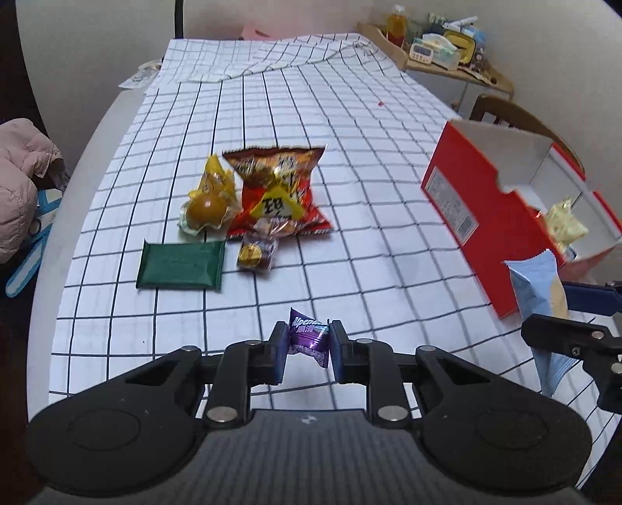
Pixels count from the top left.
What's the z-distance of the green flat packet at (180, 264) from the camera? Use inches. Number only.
10.0
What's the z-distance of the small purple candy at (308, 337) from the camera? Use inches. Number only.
5.6
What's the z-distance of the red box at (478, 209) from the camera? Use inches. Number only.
10.7
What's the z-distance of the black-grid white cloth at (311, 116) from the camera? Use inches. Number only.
18.1
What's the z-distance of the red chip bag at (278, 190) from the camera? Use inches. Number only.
10.2
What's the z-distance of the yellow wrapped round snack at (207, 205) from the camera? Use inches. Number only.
10.8
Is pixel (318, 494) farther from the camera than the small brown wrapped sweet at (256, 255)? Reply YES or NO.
NO.
